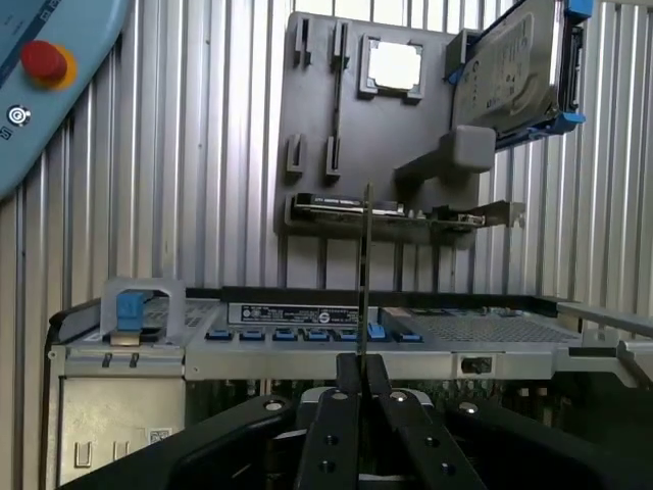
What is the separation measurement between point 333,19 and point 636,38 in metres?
0.349

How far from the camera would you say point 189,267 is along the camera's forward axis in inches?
15.10

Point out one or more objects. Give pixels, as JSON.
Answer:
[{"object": "ram", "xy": [364, 276]}]

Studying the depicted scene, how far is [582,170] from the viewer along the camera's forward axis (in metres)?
0.440

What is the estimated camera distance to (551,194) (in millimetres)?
434

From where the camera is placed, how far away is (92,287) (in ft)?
1.218

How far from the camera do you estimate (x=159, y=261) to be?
38.0 cm

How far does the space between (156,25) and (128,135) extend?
10.8 cm

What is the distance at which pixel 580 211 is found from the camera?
1.442 feet

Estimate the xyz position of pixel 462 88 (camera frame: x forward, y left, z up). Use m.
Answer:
(0.379, -0.130, 0.153)

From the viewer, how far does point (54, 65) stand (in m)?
0.312

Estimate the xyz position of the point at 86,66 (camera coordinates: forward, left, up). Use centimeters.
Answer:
(33.3, 20.1, 15.4)

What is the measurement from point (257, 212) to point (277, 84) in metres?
0.127

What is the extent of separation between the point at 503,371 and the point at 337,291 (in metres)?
0.173

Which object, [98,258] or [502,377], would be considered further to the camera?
[98,258]

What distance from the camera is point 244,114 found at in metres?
0.389

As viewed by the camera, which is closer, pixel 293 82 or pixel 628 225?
pixel 293 82

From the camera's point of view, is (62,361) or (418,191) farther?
(418,191)
